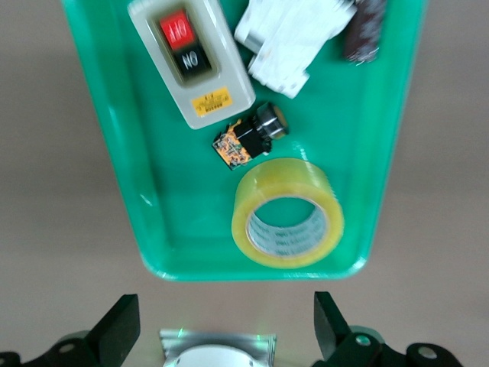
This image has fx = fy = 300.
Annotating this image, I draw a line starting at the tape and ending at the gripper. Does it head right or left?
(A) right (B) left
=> B
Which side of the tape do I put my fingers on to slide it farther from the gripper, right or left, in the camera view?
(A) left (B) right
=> A
